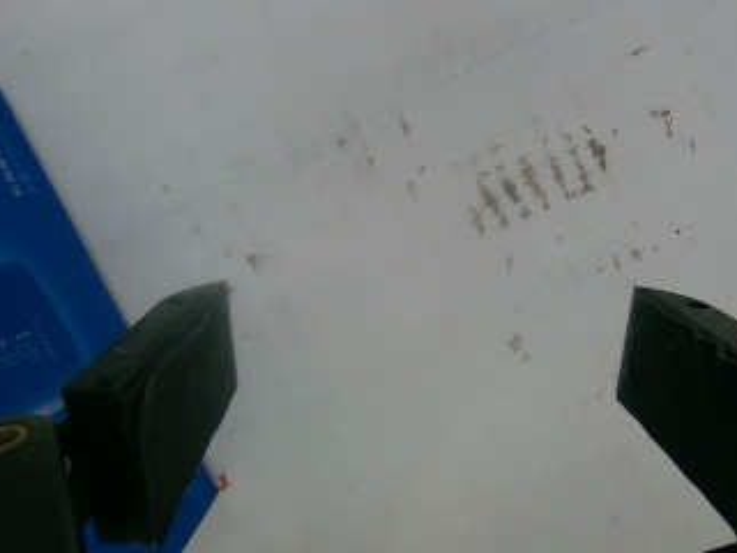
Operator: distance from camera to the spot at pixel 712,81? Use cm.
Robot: approx. 22.9 cm
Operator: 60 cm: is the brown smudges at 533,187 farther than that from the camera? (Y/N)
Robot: N
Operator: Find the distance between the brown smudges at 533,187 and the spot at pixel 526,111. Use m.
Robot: approx. 0.036 m
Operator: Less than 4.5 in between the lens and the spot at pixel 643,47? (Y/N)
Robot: N
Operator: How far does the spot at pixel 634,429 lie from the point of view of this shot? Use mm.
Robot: approx. 269 mm
